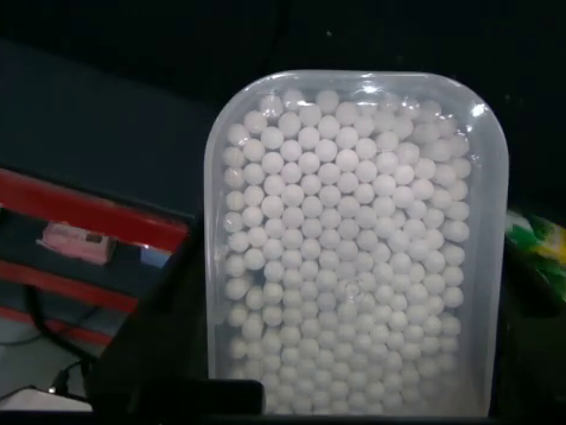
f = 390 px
Input: Find the distance between the spot at x=53, y=188 and the camera. [mm]
Output: 358
Input: Is the spot at x=175, y=204 nearer to the point the photo was taken from than the spot at x=70, y=347?
Output: yep
Input: how much further back is the spot at x=49, y=31 compared to the spot at x=95, y=190
[mm]
Output: 70
Input: how much further is the spot at x=21, y=274 than the spot at x=157, y=239 from the cam
[mm]
Output: 382
Input: I want to know how far the spot at x=21, y=274 is from the spot at x=95, y=190. [mm]
Output: 521
